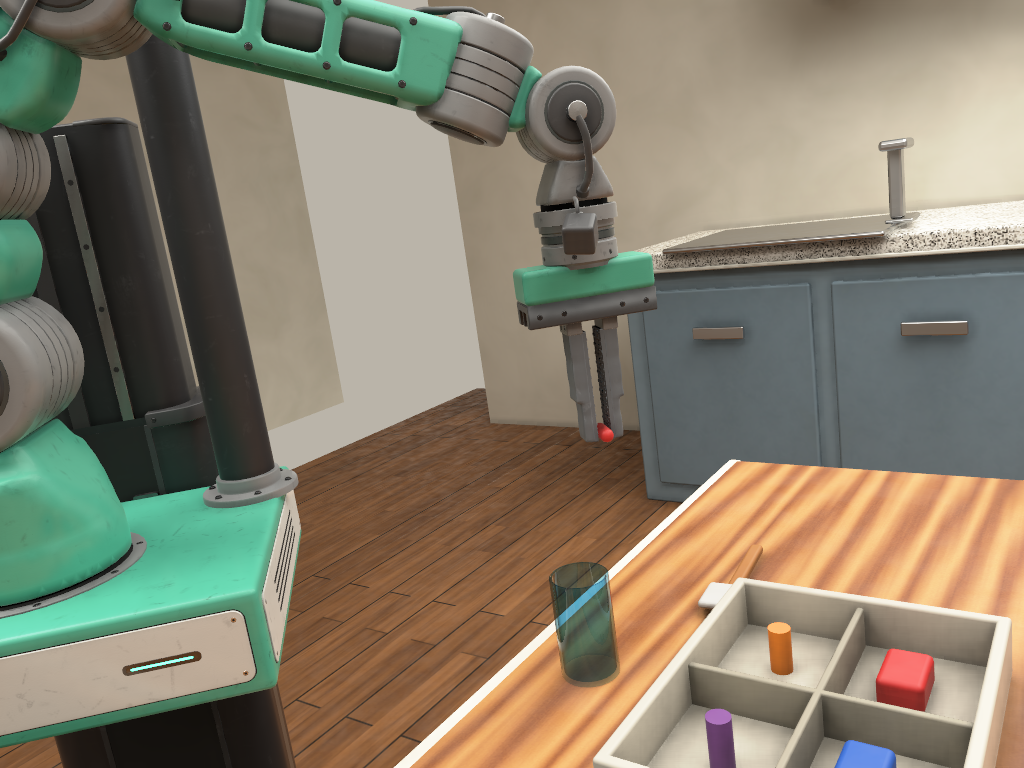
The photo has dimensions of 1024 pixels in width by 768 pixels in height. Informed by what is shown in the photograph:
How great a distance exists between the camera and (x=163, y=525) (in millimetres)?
760

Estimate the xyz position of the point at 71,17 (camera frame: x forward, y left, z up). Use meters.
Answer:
(0.574, 0.299, 0.249)

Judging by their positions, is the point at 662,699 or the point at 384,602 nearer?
the point at 662,699

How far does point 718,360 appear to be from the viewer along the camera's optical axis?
2.823 metres

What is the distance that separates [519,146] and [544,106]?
345.9 centimetres

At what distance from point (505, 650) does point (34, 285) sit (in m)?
1.798

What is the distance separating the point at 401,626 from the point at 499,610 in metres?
0.288

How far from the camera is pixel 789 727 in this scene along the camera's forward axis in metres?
0.630

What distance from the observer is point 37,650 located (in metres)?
0.578

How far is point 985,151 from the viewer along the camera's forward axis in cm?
294.5

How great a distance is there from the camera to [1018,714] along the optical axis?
2.032 feet

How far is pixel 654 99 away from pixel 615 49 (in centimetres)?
27.9

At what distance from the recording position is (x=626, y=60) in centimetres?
358.7

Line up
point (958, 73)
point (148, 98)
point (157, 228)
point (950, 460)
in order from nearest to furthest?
point (148, 98) < point (157, 228) < point (950, 460) < point (958, 73)

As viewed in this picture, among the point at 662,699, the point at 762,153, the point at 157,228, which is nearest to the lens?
the point at 662,699

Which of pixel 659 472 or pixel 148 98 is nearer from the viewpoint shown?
pixel 148 98

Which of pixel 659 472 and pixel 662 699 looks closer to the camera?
pixel 662 699

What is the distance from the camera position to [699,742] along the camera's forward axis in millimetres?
629

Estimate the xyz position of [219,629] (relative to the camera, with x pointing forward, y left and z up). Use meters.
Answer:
(0.597, 0.206, -0.173)

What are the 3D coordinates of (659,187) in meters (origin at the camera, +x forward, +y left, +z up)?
(3.650, -0.636, 0.847)

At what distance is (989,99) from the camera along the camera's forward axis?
2.899 metres

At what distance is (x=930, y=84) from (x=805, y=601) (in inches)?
111.88

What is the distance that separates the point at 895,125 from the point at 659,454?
1.475 metres
